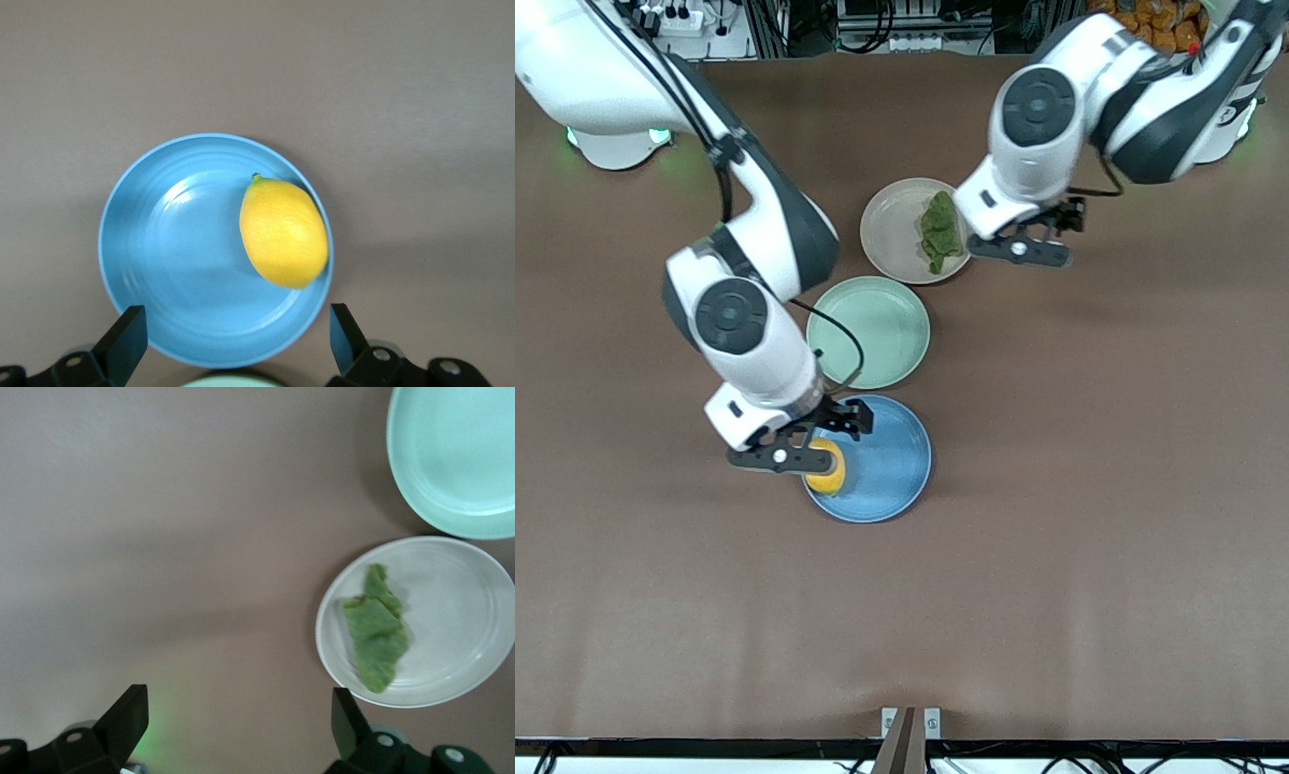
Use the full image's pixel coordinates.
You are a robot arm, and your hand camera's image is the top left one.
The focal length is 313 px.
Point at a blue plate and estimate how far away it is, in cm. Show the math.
Pixel: (170, 258)
Opposite edges: (133, 163), (300, 335)
Size in pixels = √((300 - 133)² + (335 - 163)²) = 240 px
Real size ≈ 18.6 cm
Distance = focal length · real size / size in pixels = 313 · 18.6 / 240 = 24.3 cm
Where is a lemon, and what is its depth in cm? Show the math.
Pixel: (283, 234)
Opposite edges: (272, 282), (296, 185)
Size in pixels = √((296 - 272)² + (282 - 185)²) = 100 px
Real size ≈ 7.0 cm
Distance = focal length · real size / size in pixels = 313 · 7.0 / 100 = 21.9 cm
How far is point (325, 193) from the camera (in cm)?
26.1
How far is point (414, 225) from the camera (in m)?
0.26
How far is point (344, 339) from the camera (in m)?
0.12
